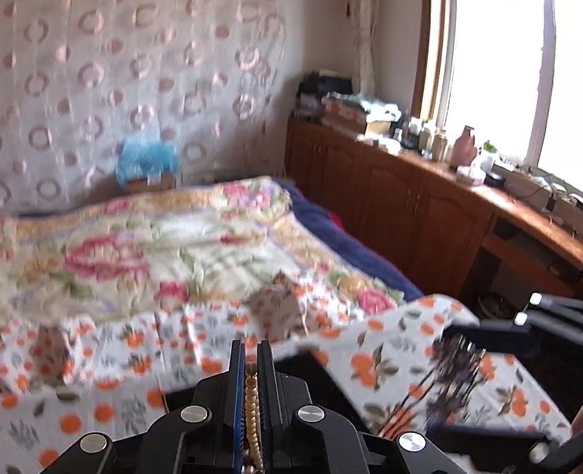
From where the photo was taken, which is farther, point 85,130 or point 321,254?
point 85,130

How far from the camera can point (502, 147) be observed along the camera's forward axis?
1.48 m

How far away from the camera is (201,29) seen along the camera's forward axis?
1.58 m

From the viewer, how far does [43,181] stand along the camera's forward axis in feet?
4.78

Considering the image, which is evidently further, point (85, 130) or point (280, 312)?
point (85, 130)

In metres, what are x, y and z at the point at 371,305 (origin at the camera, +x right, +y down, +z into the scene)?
(0.217, 0.180, 0.844)

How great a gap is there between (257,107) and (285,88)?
0.835 ft

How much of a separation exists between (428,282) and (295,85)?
4.995ft

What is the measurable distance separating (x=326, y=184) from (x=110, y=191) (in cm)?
132.5

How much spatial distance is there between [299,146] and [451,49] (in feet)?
4.04

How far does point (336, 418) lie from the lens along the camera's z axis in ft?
0.24

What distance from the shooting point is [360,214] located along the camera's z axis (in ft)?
5.81

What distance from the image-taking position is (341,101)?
5.586 ft

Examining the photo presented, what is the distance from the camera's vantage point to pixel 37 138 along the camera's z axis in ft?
4.38

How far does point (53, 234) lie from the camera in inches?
37.15

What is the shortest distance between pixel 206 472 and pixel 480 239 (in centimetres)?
137.9

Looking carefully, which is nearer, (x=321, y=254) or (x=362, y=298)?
(x=362, y=298)

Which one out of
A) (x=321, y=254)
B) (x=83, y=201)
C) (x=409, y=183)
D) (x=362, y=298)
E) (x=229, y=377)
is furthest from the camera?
(x=83, y=201)

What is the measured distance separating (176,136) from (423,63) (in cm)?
156.8

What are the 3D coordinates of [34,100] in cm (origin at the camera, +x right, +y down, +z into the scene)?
(-134.6, -80.0, 123.5)

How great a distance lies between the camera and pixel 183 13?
1477 mm

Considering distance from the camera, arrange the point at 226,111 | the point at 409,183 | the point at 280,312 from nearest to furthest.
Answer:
the point at 280,312 < the point at 409,183 < the point at 226,111

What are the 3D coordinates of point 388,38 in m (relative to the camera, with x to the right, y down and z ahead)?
(0.669, -1.301, 1.770)
